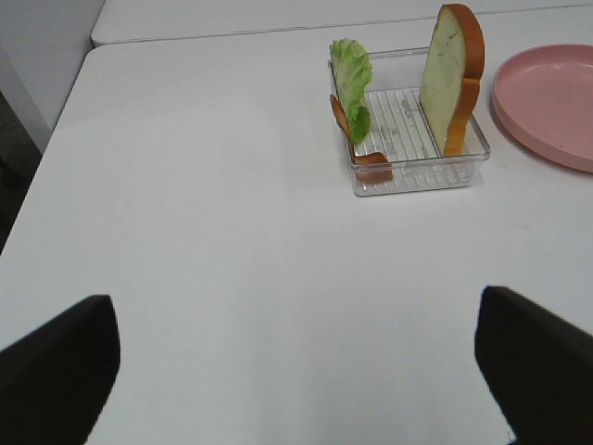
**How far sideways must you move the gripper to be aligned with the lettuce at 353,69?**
0.067 m to the right

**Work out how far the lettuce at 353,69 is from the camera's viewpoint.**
about 0.481 m

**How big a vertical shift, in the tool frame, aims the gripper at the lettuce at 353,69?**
0.032 m up

